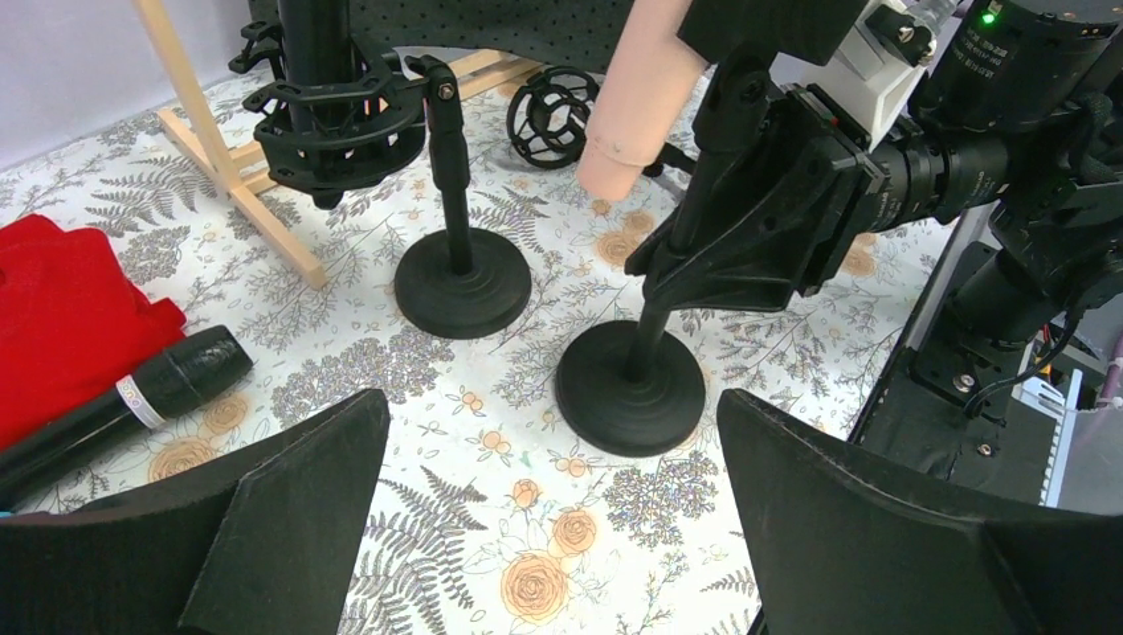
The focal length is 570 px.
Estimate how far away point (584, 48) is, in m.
0.606
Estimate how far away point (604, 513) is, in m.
0.367
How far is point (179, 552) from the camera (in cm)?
6.7
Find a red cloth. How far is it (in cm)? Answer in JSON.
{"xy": [84, 327], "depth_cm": 37.2}
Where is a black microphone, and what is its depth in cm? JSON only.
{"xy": [204, 363], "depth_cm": 36.4}
